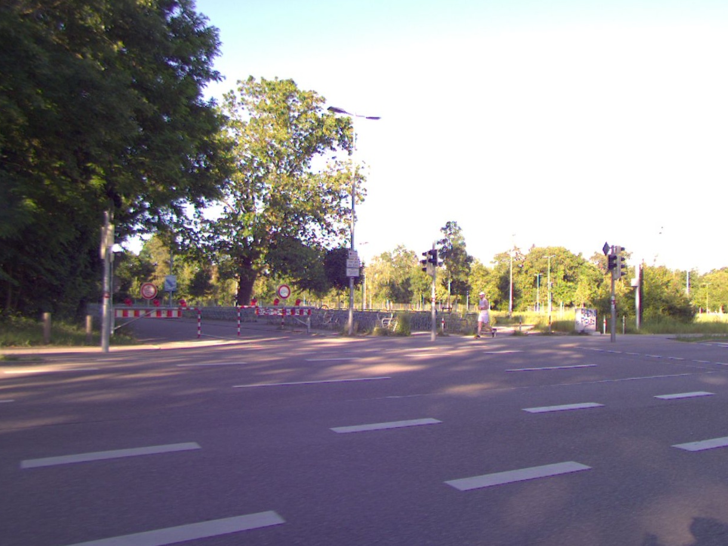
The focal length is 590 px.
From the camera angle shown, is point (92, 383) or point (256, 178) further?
point (256, 178)

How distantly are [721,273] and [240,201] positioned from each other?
2425 inches

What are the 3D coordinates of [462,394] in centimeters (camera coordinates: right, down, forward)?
(148, 175, 873)

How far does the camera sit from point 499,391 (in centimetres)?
906

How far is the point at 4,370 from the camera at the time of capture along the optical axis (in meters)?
10.1

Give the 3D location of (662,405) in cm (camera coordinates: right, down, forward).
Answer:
(432, 185, 834)

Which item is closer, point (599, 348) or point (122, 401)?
point (122, 401)

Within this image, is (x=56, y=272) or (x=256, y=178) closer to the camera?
(x=56, y=272)

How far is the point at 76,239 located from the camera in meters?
21.6

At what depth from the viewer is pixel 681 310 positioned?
37.2 metres

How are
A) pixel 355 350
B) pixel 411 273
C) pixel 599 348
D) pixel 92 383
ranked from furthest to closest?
pixel 411 273, pixel 599 348, pixel 355 350, pixel 92 383

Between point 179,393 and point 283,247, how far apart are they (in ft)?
171

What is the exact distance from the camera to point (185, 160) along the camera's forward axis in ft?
78.3

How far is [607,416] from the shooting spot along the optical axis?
7.53 m

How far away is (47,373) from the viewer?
9894mm

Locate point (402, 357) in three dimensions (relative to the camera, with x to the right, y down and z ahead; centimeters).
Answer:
(92, 191, 1371)

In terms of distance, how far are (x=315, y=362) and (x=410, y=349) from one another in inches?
168

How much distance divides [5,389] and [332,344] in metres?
9.59

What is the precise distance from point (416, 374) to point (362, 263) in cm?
1302

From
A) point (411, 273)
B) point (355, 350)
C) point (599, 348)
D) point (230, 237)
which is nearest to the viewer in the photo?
point (355, 350)

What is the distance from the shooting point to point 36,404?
23.8 feet

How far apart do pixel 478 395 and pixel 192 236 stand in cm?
6085

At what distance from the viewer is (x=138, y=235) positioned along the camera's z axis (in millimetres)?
34657
